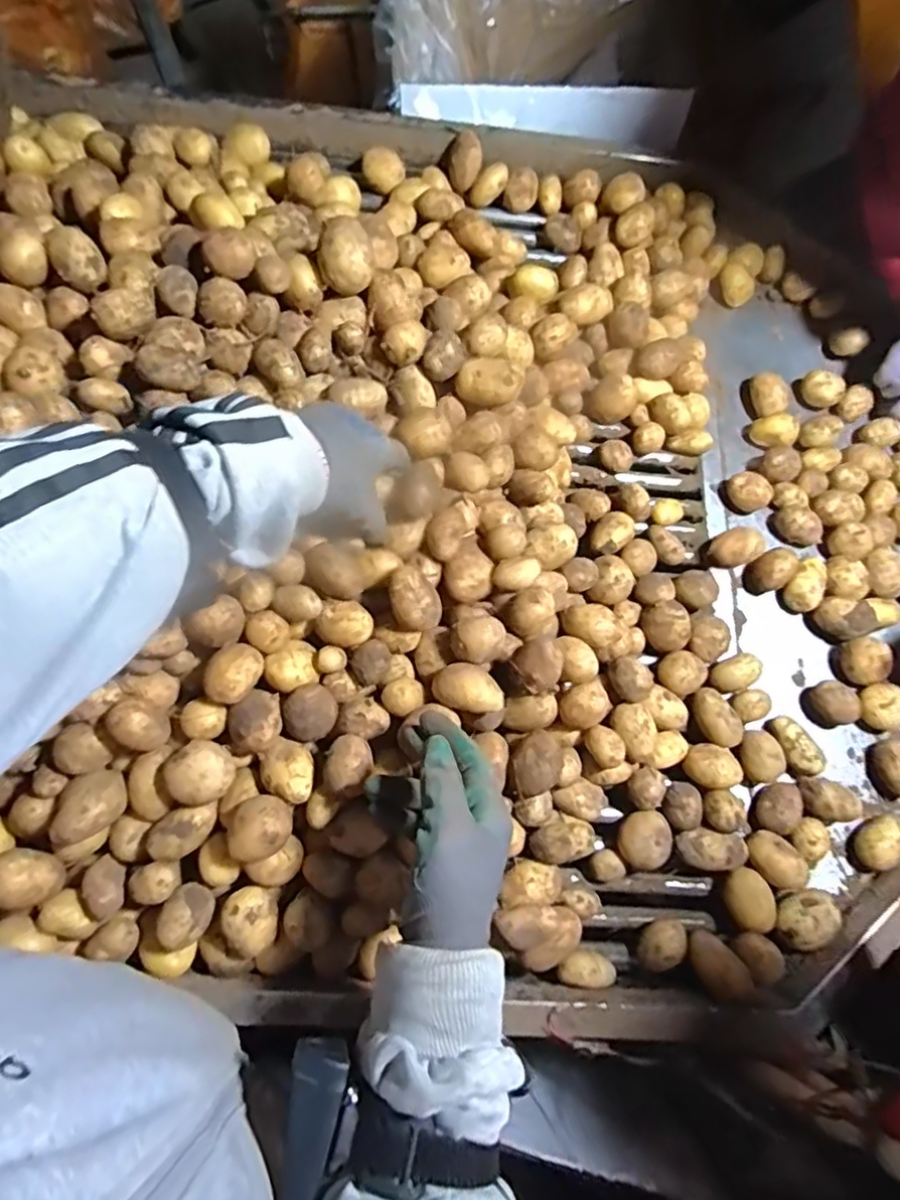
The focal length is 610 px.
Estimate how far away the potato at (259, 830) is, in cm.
48.6
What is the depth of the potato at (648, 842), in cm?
57.1
